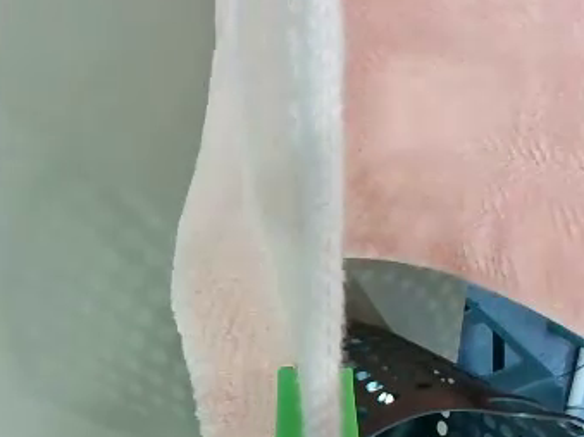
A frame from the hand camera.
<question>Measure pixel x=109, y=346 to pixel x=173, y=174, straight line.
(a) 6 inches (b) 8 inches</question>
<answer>a</answer>
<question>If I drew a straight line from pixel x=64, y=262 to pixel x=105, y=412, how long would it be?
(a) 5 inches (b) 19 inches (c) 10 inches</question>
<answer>a</answer>
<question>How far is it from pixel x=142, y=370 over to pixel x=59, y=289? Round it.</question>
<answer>4 inches</answer>
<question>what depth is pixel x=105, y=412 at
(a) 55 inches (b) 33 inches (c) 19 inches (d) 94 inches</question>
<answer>c</answer>
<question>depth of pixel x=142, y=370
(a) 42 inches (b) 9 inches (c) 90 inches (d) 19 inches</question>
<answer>d</answer>
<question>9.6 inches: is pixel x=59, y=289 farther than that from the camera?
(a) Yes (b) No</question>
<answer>a</answer>
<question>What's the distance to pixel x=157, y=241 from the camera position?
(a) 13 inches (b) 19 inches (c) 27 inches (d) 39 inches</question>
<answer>b</answer>
